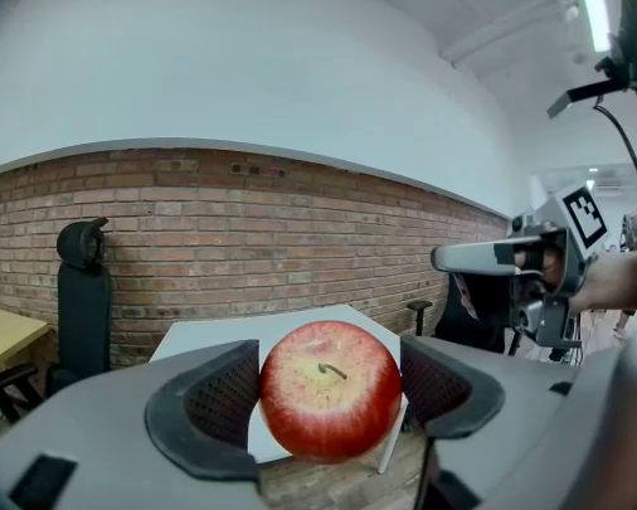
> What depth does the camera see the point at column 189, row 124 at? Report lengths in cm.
49.4 centimeters
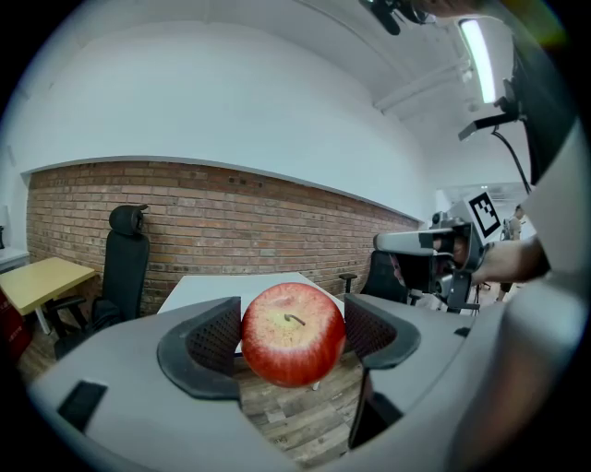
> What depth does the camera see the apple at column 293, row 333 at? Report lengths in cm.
6.7 centimeters
